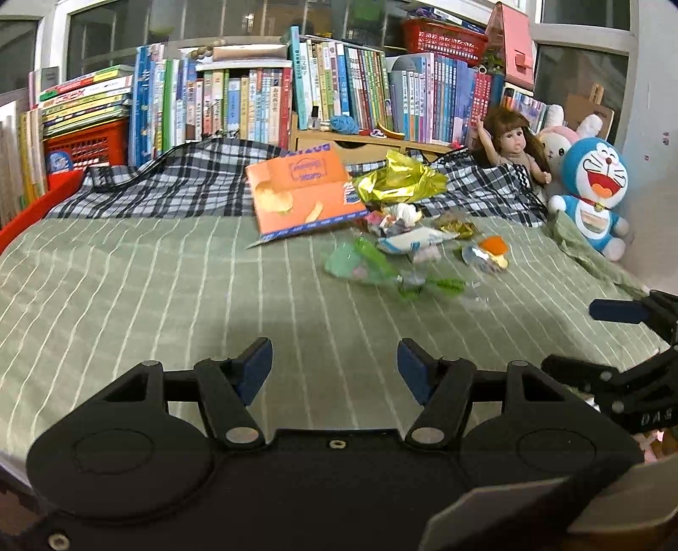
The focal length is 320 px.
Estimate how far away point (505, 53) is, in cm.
59.6
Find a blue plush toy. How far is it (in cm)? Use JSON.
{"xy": [594, 171], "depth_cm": 44.8}
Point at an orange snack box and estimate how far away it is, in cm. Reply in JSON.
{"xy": [302, 190], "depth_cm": 34.9}
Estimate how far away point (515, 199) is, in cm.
61.3
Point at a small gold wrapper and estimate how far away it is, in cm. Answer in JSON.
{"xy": [406, 180], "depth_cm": 41.3}
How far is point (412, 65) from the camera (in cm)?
60.2
